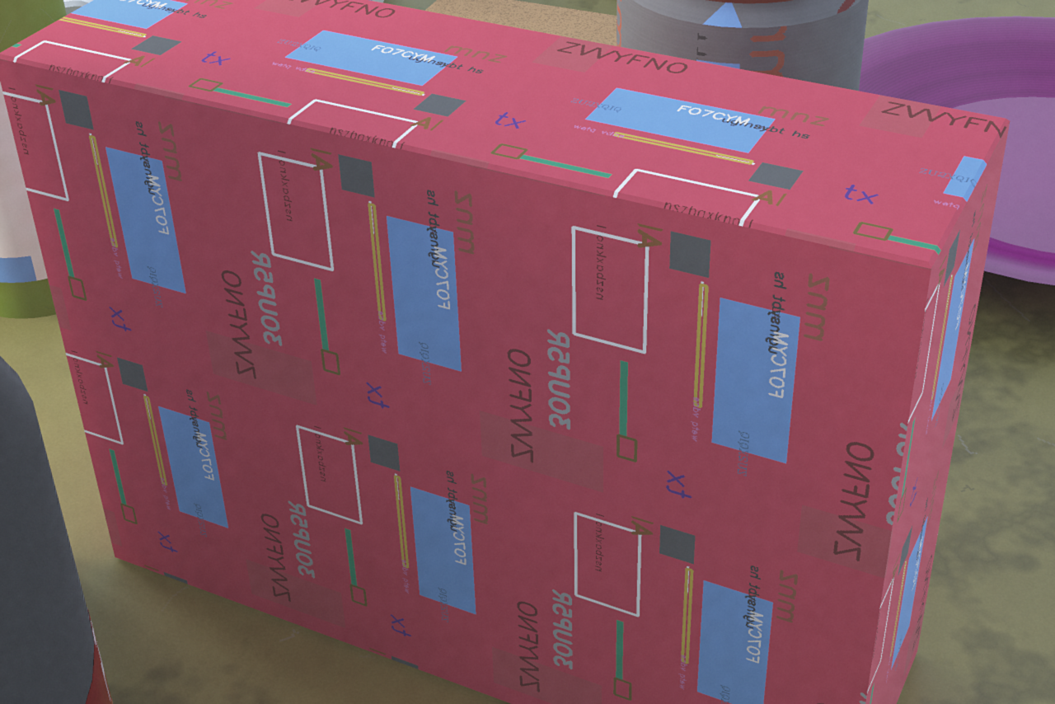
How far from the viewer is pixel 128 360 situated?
15.30 inches

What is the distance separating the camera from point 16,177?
0.511 m

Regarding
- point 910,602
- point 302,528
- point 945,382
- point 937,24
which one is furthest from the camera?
point 937,24

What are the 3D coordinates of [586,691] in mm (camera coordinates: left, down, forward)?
(-14, 82, 376)

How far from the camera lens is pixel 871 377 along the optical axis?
289 millimetres

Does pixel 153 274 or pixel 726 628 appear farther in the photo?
pixel 153 274

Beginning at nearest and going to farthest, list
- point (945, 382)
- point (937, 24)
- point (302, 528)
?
1. point (945, 382)
2. point (302, 528)
3. point (937, 24)

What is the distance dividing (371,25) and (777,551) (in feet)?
0.494

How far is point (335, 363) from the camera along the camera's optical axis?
13.94 inches

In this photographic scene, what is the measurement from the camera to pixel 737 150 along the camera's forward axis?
306 mm

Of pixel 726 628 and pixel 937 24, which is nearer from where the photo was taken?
pixel 726 628

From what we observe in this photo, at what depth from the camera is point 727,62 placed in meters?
0.438

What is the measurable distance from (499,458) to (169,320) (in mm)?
89

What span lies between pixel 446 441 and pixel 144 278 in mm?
83

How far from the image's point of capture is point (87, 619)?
0.205m

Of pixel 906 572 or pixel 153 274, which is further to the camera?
pixel 153 274

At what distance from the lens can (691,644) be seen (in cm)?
35.0

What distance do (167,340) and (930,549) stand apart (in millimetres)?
191

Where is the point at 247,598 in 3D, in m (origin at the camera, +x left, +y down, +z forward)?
(0.076, 0.067, 0.421)

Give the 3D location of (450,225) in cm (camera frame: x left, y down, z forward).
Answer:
(1.6, -2.6, 31.6)

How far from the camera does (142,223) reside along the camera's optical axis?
14.12 inches

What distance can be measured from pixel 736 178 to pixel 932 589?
0.175 meters

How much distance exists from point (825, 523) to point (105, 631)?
0.677 feet
